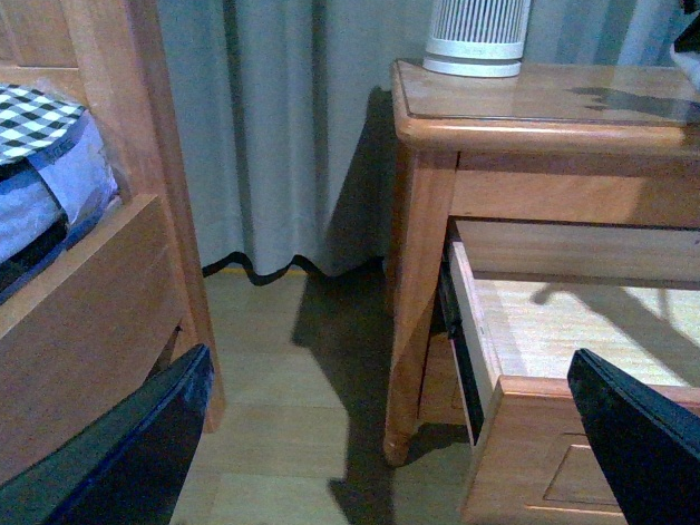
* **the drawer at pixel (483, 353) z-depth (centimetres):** 27
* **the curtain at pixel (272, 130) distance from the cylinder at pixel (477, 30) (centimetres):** 42
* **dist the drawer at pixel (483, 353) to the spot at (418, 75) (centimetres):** 42
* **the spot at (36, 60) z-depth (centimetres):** 42
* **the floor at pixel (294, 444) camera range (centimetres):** 65
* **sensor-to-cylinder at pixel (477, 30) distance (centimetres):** 54
